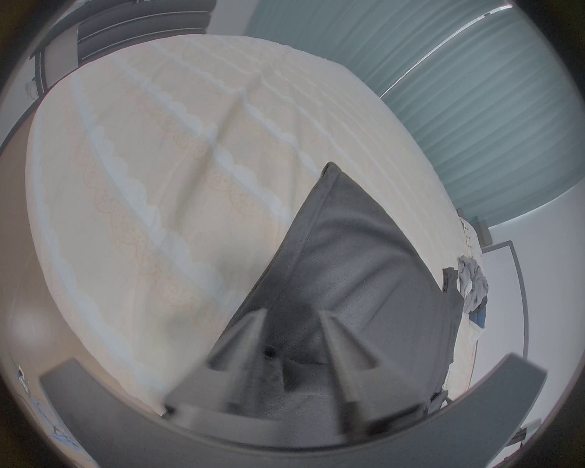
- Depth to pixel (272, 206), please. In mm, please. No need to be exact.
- 128 millimeters.
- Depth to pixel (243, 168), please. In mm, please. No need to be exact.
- 125 millimeters.
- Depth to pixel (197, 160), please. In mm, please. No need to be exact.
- 106 millimeters.
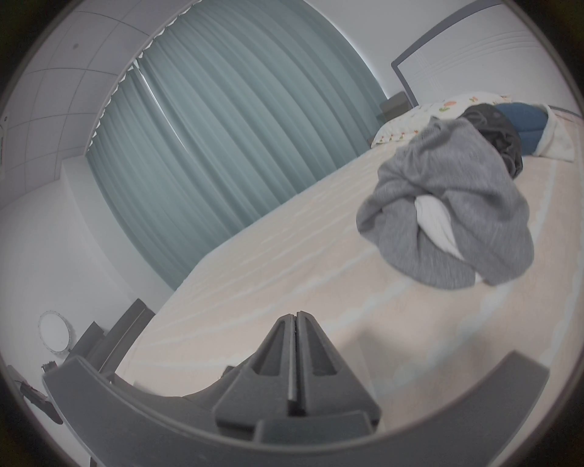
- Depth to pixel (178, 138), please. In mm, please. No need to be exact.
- 1118 millimeters.
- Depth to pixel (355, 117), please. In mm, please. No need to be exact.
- 1054 millimeters.
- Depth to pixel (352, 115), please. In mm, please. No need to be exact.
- 1050 millimeters.
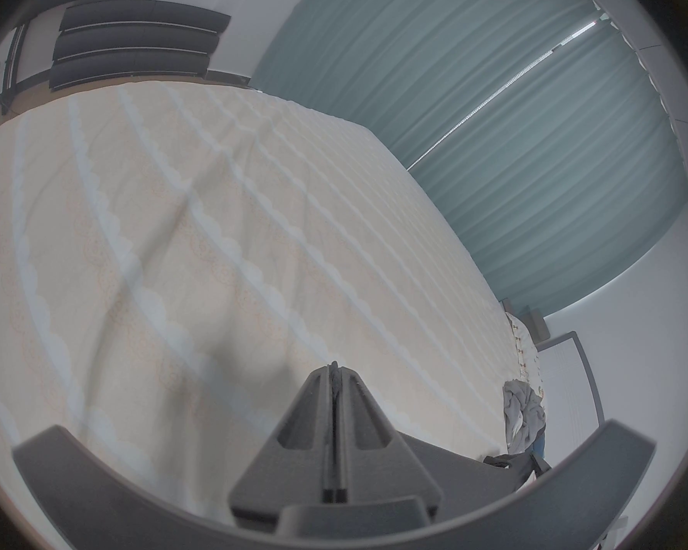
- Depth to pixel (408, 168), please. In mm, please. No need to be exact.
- 1237 millimeters.
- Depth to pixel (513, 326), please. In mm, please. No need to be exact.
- 1086 millimeters.
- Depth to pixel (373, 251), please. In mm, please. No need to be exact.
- 310 millimeters.
